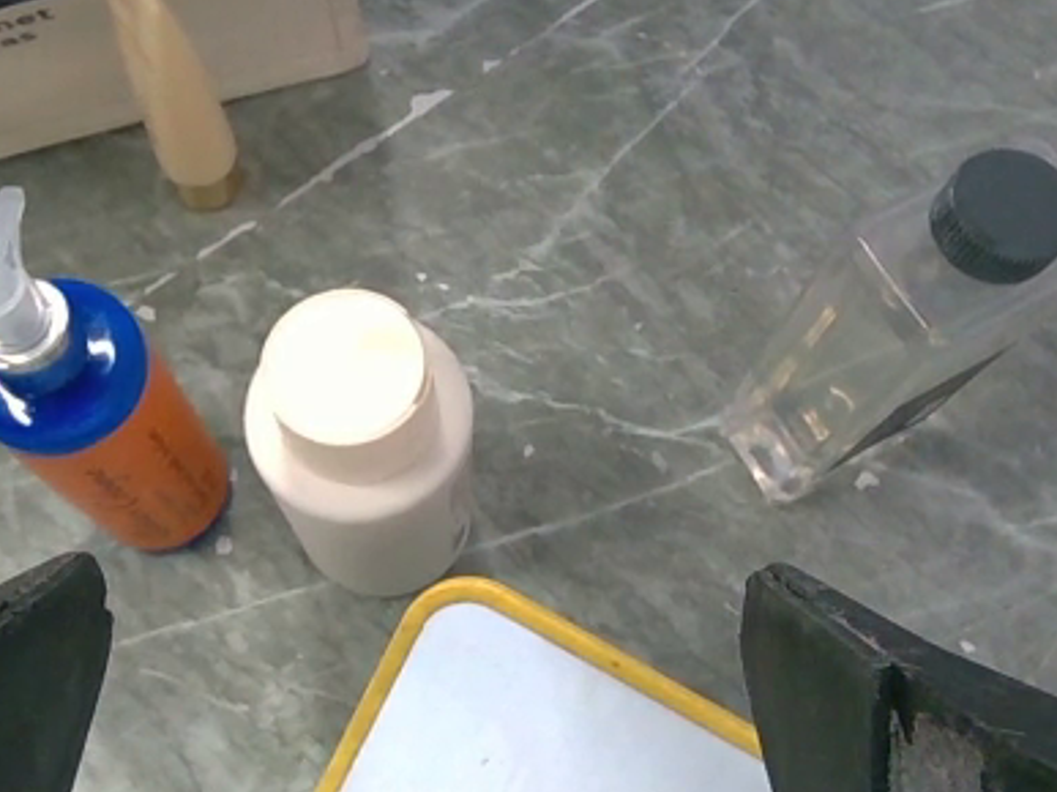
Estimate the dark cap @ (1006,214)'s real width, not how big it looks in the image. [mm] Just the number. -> 37
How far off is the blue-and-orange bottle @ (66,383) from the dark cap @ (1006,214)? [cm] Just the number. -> 26.3
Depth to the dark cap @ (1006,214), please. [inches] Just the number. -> 11.2
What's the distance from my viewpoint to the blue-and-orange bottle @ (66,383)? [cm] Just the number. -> 30.7
